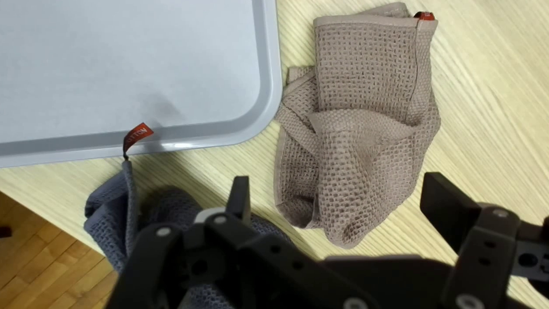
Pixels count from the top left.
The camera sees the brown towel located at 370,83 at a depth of 10.2 inches.
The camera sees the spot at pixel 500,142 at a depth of 13.0 inches.
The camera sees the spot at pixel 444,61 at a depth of 11.8 inches.
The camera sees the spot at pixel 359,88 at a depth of 10.2 inches.
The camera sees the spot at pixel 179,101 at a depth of 11.8 inches.
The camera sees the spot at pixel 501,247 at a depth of 3.4 inches.
